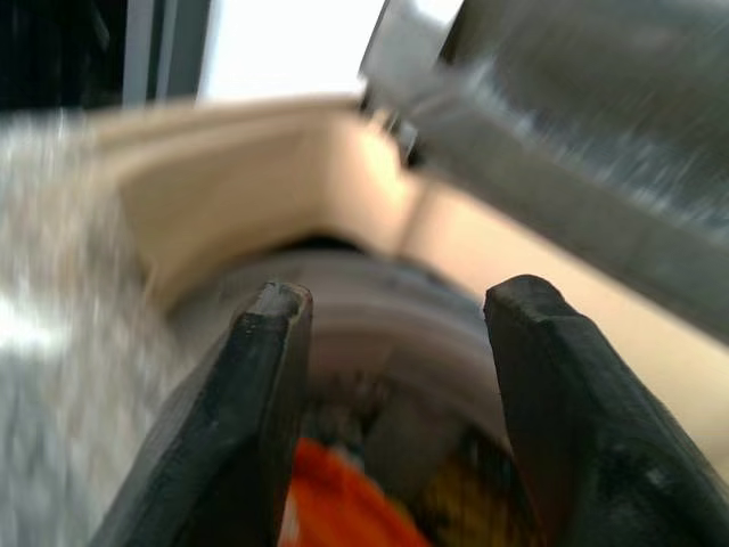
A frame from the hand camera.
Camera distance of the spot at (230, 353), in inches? About 2.6 in
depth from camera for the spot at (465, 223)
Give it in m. About 0.350 m
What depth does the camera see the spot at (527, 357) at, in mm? About 77 mm
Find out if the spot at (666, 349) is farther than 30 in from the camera No
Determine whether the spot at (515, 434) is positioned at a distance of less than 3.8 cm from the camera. No
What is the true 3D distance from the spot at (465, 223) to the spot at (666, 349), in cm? About 15.7 cm
